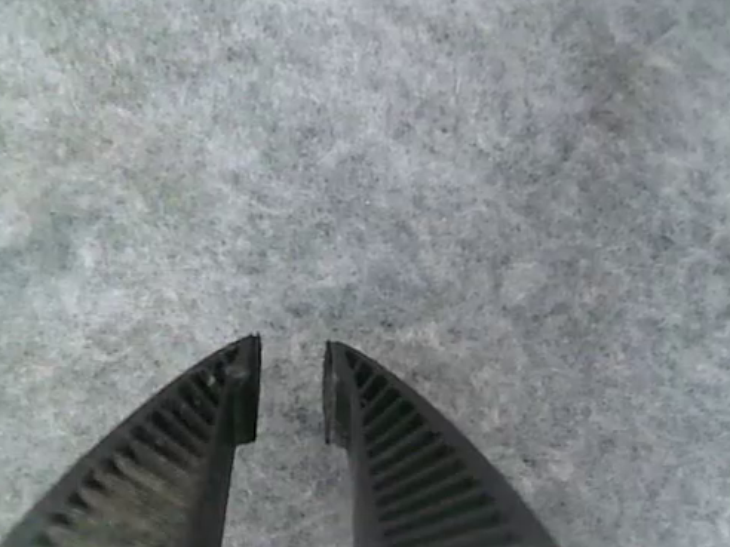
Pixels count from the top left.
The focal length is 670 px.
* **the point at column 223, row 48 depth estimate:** 143 mm.
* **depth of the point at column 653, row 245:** 152 mm.
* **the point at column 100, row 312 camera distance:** 138 mm.
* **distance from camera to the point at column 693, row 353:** 152 mm.
